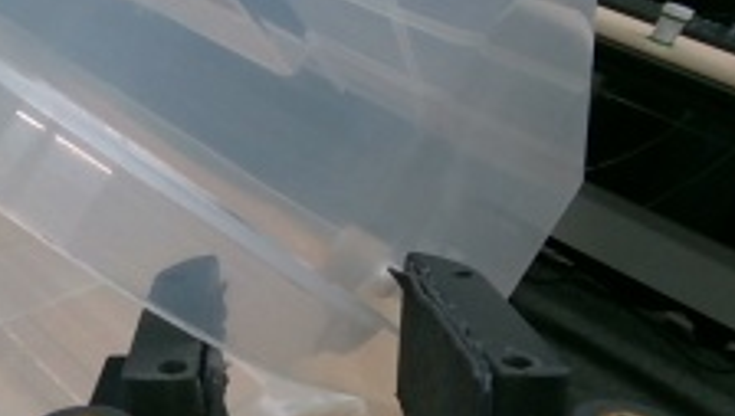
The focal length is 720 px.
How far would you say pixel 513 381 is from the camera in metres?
0.075

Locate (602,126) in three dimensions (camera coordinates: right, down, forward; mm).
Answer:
(549, -191, 1836)

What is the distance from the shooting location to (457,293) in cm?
9.6

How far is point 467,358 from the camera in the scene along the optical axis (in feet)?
0.263

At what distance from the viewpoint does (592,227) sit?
5.512 feet

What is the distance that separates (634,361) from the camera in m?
1.840

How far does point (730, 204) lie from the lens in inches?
71.19

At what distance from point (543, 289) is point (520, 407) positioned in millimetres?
1999

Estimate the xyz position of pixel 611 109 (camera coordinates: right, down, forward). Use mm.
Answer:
(563, -227, 1814)

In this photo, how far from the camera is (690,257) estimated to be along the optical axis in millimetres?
1598

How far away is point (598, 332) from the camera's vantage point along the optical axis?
1910mm

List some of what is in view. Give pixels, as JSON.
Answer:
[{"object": "tilted lid", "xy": [214, 116]}]

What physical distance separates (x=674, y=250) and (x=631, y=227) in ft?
0.309
